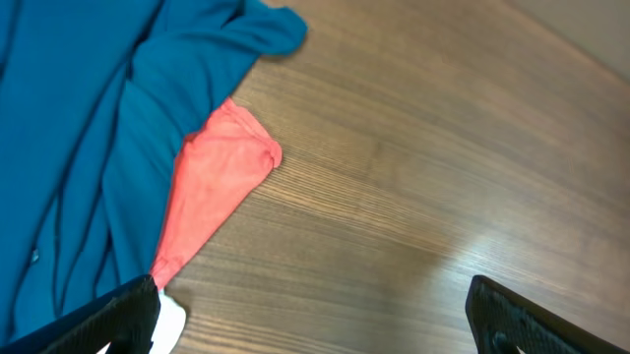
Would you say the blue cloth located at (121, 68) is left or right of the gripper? Left
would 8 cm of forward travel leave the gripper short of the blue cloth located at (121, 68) Yes
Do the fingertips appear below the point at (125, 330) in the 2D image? No
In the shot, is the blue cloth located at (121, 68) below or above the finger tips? Above
